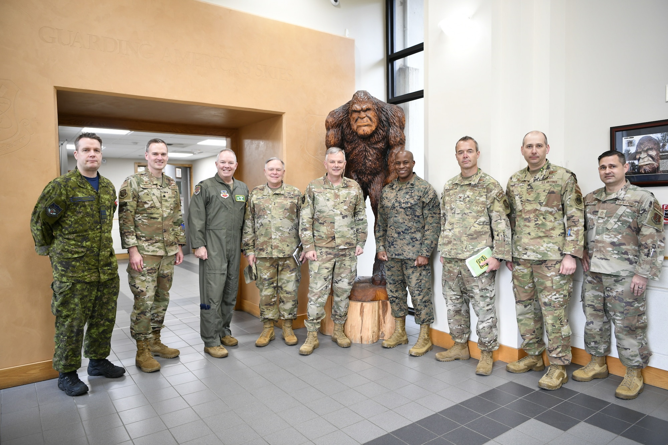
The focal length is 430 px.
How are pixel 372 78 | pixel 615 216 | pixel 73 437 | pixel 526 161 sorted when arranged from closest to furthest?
pixel 73 437 → pixel 615 216 → pixel 526 161 → pixel 372 78

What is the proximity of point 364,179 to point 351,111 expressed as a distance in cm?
68

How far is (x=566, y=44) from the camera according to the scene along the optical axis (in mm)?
3465

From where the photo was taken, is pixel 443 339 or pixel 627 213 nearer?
pixel 627 213

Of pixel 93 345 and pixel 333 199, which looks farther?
pixel 333 199

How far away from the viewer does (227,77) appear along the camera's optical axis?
13.5 feet

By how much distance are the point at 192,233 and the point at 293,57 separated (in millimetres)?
2159

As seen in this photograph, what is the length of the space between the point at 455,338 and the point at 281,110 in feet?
9.13

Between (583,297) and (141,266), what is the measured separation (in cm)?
332

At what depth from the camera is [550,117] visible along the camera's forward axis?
3465 millimetres

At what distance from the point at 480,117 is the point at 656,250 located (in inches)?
60.7

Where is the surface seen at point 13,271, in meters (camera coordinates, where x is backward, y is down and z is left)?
(-3.19, 0.37, 2.39)

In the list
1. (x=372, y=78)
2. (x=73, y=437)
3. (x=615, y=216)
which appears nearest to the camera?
(x=73, y=437)

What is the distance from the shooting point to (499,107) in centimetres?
343

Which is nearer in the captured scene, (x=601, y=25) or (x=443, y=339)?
(x=601, y=25)

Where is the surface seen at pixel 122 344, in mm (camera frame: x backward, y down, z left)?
(-4098, 1168, 2031)

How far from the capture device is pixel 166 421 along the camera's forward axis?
2.57 meters

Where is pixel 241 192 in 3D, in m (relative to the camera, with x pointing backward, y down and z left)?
(-3.97, -0.28, 0.86)

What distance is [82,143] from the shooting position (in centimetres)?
293

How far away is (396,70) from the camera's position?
560 cm

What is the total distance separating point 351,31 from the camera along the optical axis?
5.18 metres

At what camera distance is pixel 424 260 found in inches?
146

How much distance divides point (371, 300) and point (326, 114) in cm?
211
